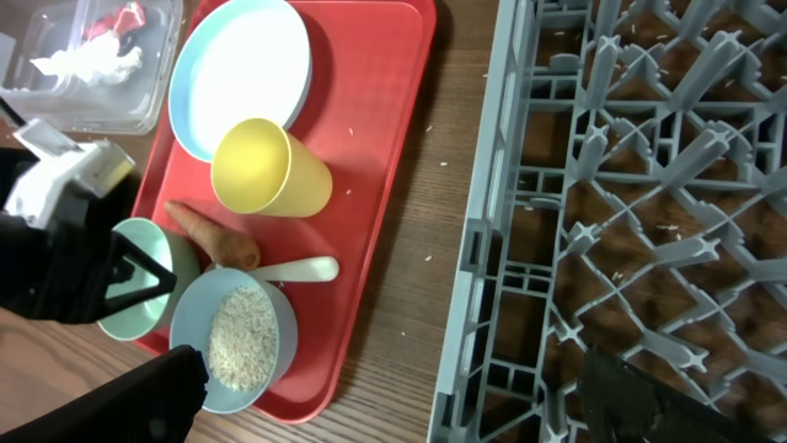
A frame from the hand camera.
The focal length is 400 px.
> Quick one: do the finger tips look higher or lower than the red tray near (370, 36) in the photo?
Lower
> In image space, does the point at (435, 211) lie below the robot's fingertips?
No
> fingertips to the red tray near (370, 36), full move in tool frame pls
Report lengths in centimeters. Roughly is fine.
left: 2; up: 7; forward: 35
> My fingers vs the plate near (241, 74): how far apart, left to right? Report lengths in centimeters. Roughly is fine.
left: 16
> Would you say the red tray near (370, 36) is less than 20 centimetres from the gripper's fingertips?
No
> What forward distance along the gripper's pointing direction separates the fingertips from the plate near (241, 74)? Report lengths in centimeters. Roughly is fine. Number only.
38
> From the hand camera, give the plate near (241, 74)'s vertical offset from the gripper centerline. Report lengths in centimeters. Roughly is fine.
up: 4
